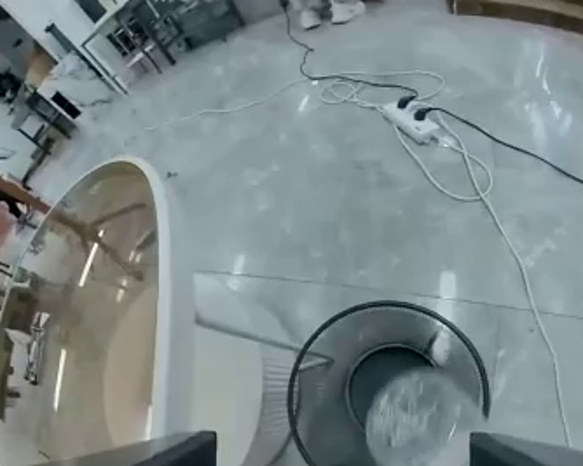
Prompt: Give the depth of the bin at [316, 390] relative to the camera. [centimeters] Leave out the unit.
Response: 49.3

Prompt: What's the 3D distance pixel [554, 308] to pixel [461, 280]? [centimeters] Leave out the unit.
Response: 22.6

Prompt: Which lies at a shorter distance from the camera: pixel [512, 377] or pixel [461, 280]?
Response: pixel [512, 377]

Prompt: Depth of pixel [503, 107] from the viewer? [centimeters] Leave out the unit.
Response: 70.4

Prompt: Given pixel [494, 187] and pixel [496, 297], return the one closer to the camera.
Response: pixel [496, 297]

Prompt: I want to know how far pixel [494, 187] is from pixel [503, 107]. [centimeters] Leave out the unit.
Response: 37.8

